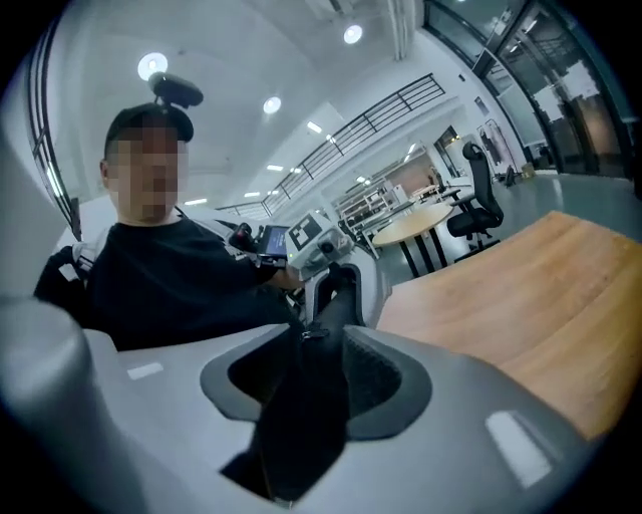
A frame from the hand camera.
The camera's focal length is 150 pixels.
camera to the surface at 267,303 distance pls 270 mm
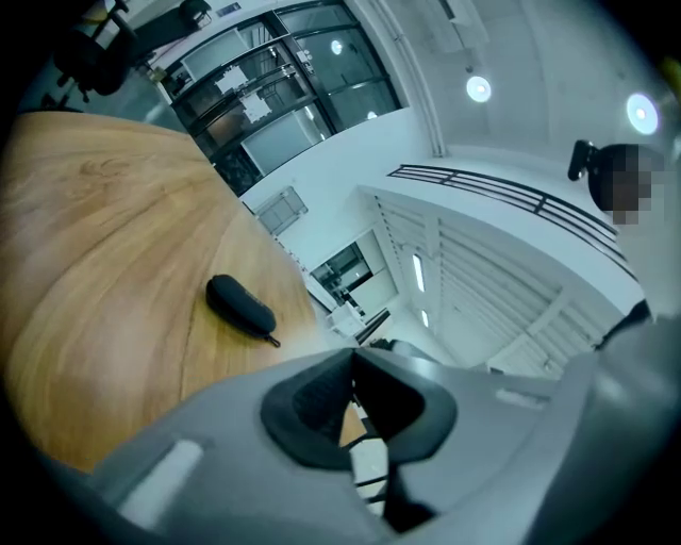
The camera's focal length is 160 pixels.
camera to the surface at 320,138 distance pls 2647 mm
